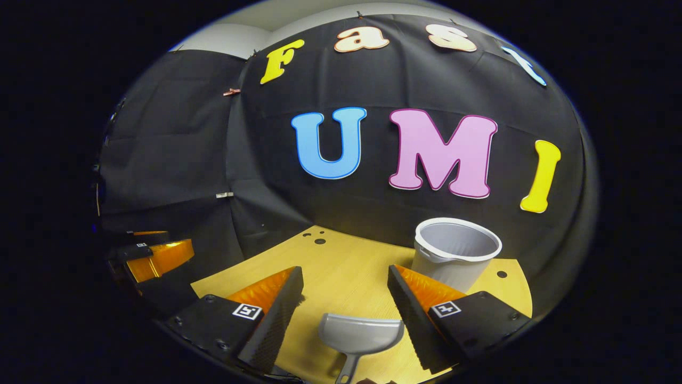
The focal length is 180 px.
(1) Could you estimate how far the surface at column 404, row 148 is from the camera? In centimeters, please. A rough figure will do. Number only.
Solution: 51
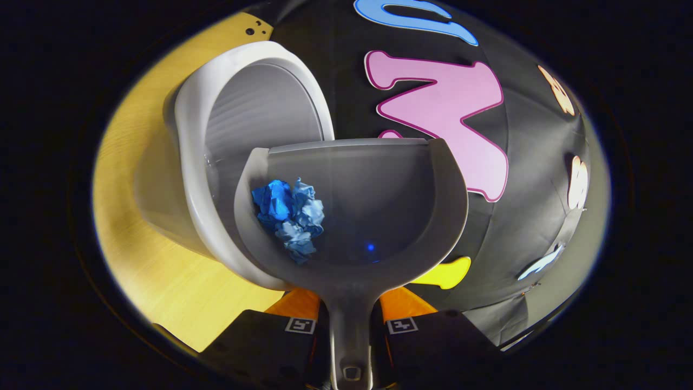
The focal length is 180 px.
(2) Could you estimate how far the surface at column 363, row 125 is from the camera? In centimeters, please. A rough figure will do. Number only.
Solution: 27
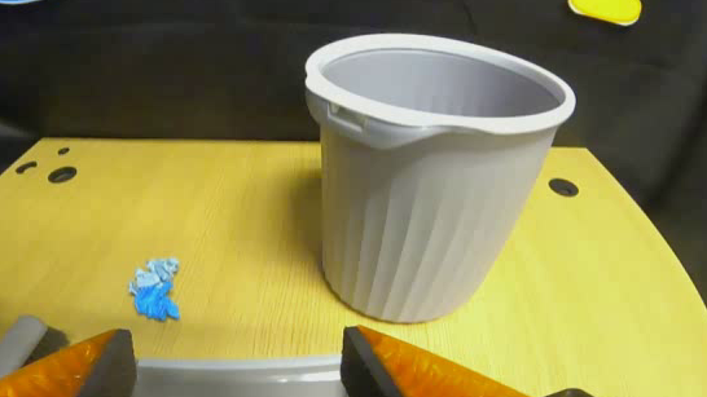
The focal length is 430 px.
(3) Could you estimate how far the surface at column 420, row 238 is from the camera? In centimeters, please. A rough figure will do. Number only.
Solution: 31
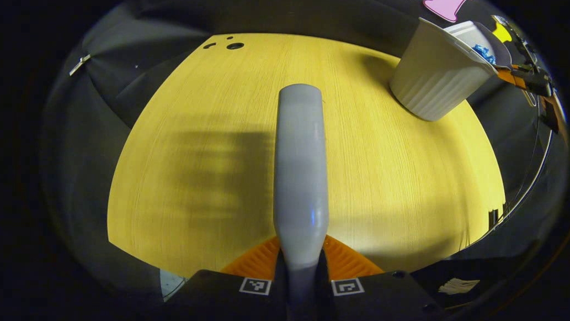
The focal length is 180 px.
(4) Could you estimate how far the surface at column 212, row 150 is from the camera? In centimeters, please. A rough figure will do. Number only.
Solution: 27
